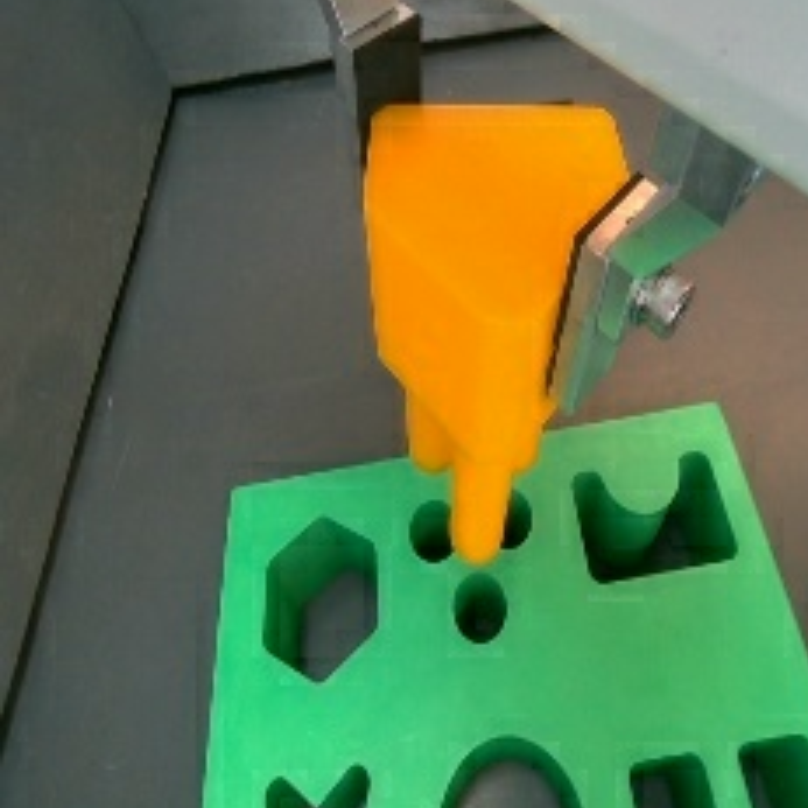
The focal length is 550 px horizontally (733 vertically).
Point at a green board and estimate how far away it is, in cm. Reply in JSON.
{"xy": [638, 631], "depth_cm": 21.3}
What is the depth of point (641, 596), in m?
0.22
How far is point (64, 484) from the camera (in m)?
0.31
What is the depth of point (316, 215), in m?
0.40
